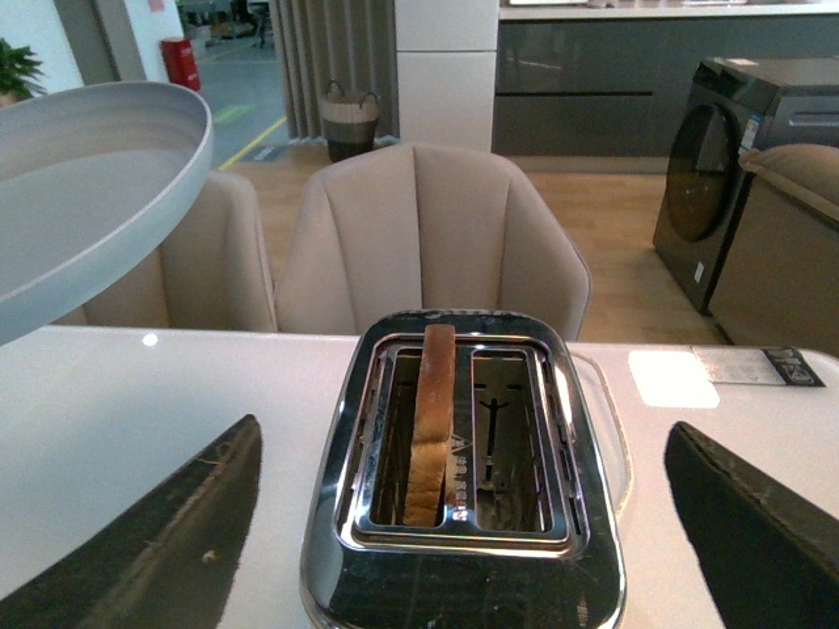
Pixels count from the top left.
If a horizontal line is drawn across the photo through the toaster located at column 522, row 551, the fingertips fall above it.
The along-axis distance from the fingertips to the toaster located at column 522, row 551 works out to 0.076 metres.
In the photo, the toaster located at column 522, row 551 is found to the right of the gripper.
